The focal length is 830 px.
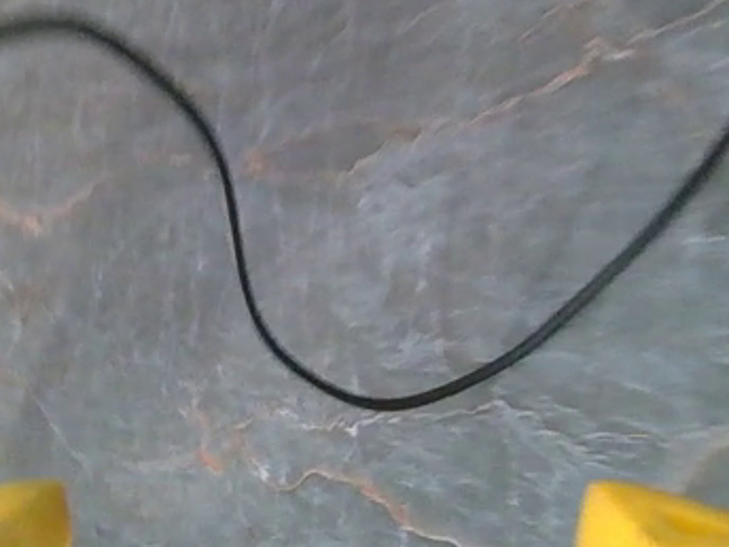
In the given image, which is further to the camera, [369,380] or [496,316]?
[369,380]

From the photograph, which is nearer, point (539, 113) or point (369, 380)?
point (539, 113)

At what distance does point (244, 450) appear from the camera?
271mm

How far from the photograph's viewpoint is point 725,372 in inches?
6.99

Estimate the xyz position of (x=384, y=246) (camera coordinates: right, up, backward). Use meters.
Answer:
(0.006, 0.008, -0.240)

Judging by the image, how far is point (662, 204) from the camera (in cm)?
18.9

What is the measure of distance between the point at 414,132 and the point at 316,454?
9.9 cm

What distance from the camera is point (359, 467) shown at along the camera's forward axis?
239 mm

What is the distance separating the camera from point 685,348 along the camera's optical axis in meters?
0.183

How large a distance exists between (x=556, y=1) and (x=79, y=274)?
231mm

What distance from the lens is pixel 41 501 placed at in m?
0.086

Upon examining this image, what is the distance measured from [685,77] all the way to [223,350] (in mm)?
168

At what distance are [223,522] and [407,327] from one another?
9.7cm

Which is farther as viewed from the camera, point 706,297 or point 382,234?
point 382,234

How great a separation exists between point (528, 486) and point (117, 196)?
209 mm

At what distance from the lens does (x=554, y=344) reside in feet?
0.668

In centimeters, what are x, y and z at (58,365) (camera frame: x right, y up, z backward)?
(-13.1, -3.9, -35.1)

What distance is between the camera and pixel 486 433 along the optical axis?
0.213 m

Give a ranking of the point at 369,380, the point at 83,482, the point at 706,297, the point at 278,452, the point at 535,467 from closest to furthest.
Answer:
the point at 706,297 < the point at 535,467 < the point at 369,380 < the point at 278,452 < the point at 83,482

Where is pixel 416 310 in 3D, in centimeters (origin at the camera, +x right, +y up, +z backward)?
(1.4, -1.0, -23.1)

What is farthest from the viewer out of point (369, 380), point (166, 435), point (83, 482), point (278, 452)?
point (83, 482)

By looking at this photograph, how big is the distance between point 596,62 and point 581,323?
63 millimetres

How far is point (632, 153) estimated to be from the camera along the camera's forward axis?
195mm
